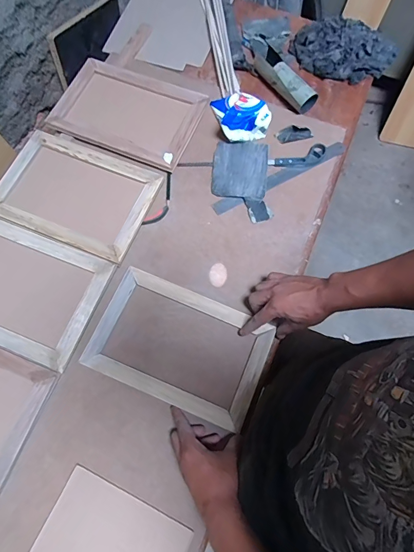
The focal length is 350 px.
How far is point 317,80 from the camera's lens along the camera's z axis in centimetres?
84.3

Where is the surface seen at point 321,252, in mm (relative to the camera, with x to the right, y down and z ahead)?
(496, -103, 1519)

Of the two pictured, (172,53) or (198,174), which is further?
(172,53)

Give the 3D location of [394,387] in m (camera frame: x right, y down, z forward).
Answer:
(0.162, 0.097, 0.305)

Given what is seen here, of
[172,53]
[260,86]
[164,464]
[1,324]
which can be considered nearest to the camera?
[164,464]

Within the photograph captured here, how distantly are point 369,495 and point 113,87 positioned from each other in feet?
2.800

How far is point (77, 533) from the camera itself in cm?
54.0

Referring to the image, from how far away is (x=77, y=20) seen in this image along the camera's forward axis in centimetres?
109.2

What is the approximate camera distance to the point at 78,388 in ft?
1.939

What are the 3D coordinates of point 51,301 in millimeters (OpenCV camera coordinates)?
(-286, 48, 645)

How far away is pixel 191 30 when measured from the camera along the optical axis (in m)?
1.035

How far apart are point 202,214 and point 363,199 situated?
1155 millimetres

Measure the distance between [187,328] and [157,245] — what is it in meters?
0.173

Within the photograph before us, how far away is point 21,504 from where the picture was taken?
540mm

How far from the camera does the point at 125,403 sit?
0.588 m

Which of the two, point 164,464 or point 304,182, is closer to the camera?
point 164,464

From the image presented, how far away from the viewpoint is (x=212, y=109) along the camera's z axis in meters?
0.784

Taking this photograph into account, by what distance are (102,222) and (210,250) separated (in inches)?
9.55

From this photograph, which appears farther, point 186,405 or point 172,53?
point 172,53

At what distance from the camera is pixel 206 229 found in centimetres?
70.3

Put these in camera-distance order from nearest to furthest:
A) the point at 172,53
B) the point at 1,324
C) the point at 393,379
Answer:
1. the point at 393,379
2. the point at 1,324
3. the point at 172,53

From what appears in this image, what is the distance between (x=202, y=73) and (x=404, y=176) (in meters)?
1.208

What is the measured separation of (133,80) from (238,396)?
70.4 cm
